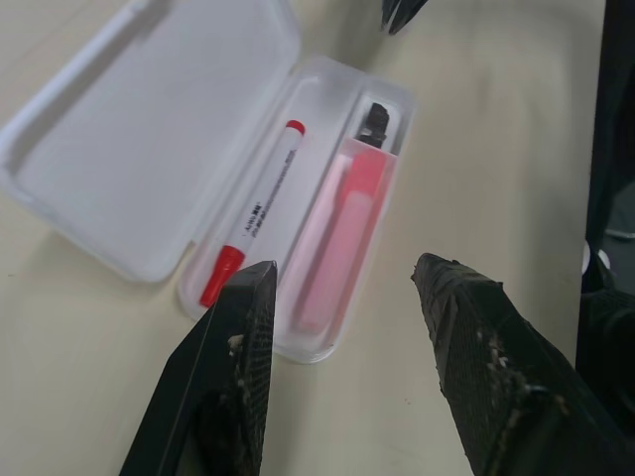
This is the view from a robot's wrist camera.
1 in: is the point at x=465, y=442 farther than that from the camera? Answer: Yes.
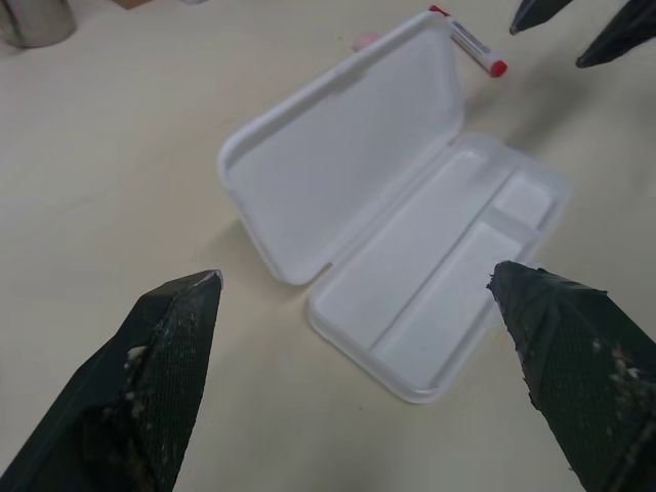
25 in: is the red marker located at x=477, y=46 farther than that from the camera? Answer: No.
